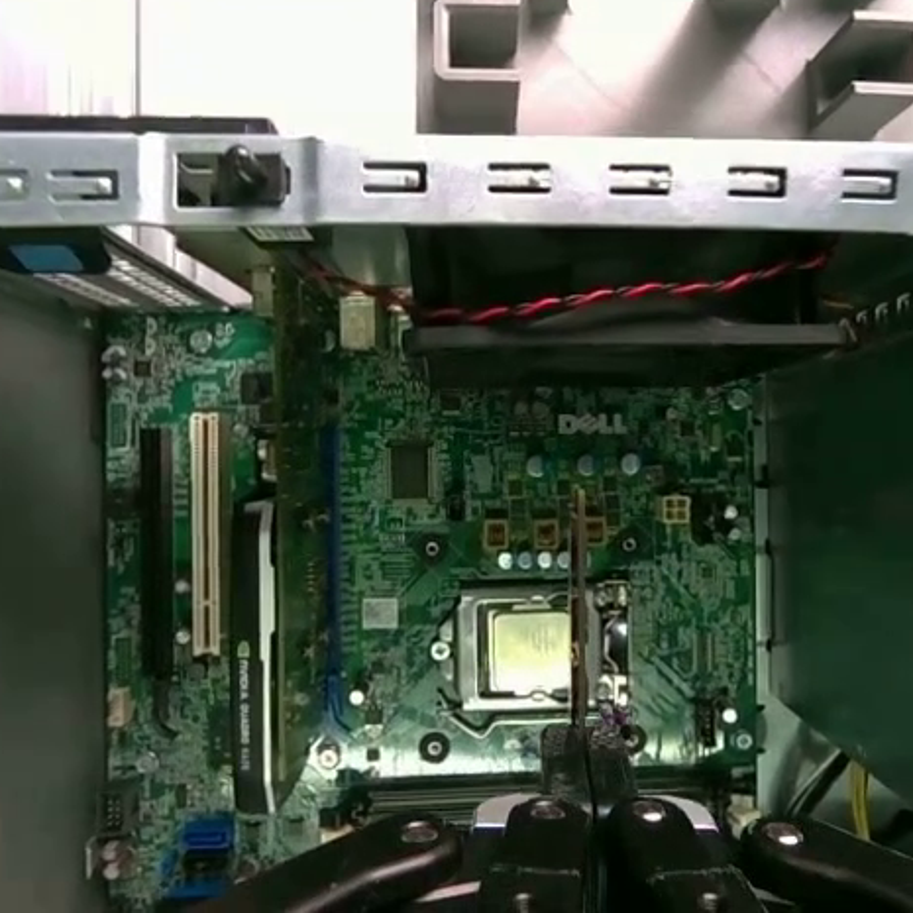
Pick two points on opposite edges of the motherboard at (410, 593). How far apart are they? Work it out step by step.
True size: about 24.2 cm
Endpoints: (107, 593), (752, 593)
Size in the image = 752 - 107 = 645 px
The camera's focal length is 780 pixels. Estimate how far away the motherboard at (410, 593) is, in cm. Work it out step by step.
Distance = focal length * true size / size in the image = 780 * 24.2 / 645 = 29.3 cm
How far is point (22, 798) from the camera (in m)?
0.232
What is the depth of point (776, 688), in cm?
30.3
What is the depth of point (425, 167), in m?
0.138
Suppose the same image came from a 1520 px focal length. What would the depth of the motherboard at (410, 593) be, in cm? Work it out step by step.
Distance = focal length * true size / size in the image = 1520 * 24.2 / 645 = 57.0 cm
